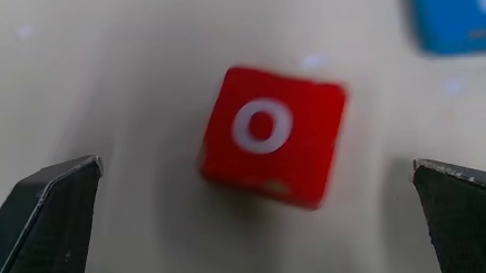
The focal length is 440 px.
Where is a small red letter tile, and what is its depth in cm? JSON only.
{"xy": [274, 124], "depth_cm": 10.1}
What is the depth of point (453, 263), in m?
0.08
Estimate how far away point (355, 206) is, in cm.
10.0
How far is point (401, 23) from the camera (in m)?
0.11
